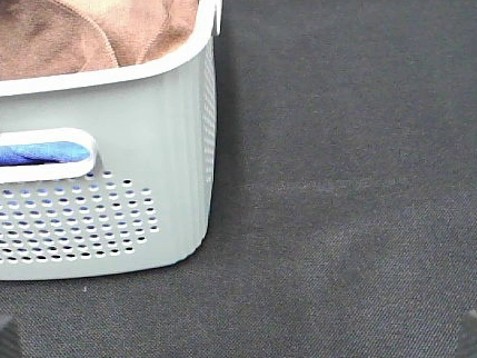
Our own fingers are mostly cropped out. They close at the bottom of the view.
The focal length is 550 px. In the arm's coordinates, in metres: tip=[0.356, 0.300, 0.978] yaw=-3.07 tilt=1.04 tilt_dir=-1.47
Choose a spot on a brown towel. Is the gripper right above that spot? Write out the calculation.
Brown towel: at (63, 23)
Where the gripper would land: below the image
Gap right in the image ≈ -0.147 m
Gap up in the image ≈ 0.354 m
Image right, in the arm's axes = (cos(yaw), sin(yaw)) = (cos(-3.07), sin(-3.07)) = (-0.997, -0.072)
Image up, in the arm's axes = (-sin(yaw), cos(yaw)) = (0.072, -0.997)
Move = gap right × image right + gap up × image up = -0.147 × (-0.997, -0.072) + 0.354 × (0.072, -0.997) = (0.172, -0.342) m
Goal = tip + move = (0.356, 0.300) + (0.172, -0.342) = (0.528, -0.042) m
Length of the move = √(0.172² + (-0.342)²) = 0.383 m
Lined up (within 0.02 m)? 0.383 ≥ 0.02, so no
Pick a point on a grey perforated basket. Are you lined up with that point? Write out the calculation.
Grey perforated basket: at (109, 206)
Where the gripper would land: below the image
Gap right in the image ≈ -0.085 m
Gap up in the image ≈ 0.172 m
Image right, in the arm's axes = (cos(yaw), sin(yaw)) = (cos(-3.07), sin(-3.07)) = (-0.997, -0.072)
Image up, in the arm's axes = (-sin(yaw), cos(yaw)) = (0.072, -0.997)
Move = gap right × image right + gap up × image up = -0.085 × (-0.997, -0.072) + 0.172 × (0.072, -0.997) = (0.097, -0.165) m
Goal = tip + move = (0.356, 0.300) + (0.097, -0.165) = (0.453, 0.135) m
Length of the move = √(0.097² + (-0.165)²) = 0.191 m
Lined up (within 0.02 m)? 0.191 ≥ 0.02, so no
